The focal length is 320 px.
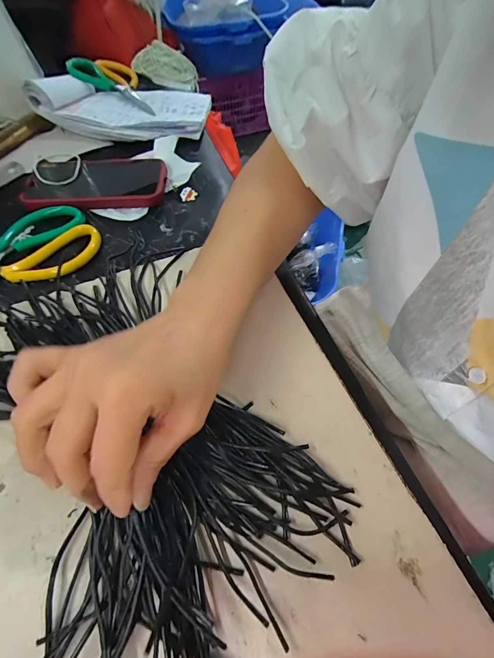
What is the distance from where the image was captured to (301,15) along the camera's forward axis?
0.266 metres

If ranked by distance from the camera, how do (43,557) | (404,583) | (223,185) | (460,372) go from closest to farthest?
(404,583), (43,557), (460,372), (223,185)

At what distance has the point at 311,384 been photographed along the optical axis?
0.254 meters

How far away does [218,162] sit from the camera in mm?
477

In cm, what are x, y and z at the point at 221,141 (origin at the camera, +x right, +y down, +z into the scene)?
(-4.8, -38.1, 71.8)

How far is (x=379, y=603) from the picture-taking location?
17.2 centimetres

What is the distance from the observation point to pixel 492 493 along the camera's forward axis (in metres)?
0.288

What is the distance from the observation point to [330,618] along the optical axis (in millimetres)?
170

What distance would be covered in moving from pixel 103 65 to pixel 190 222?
39.2 cm

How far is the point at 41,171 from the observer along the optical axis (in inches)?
18.17

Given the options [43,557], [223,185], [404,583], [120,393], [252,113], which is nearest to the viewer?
[120,393]

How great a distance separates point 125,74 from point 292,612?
2.556ft

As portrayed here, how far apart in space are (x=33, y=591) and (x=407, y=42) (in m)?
0.397

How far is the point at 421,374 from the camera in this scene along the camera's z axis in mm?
260

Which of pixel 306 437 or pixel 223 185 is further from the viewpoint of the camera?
pixel 223 185

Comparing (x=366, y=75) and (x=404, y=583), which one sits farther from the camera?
(x=366, y=75)

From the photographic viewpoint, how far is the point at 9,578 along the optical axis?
197 millimetres

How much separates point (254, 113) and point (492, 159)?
2288 millimetres

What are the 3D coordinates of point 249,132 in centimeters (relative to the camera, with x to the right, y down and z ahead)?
(2.7, -119.5, 213.8)

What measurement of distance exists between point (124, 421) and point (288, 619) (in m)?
0.153

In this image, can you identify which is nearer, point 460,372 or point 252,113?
point 460,372

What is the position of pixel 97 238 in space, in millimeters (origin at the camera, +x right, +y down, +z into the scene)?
(-167, -99, 396)

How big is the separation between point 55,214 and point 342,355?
0.377 metres
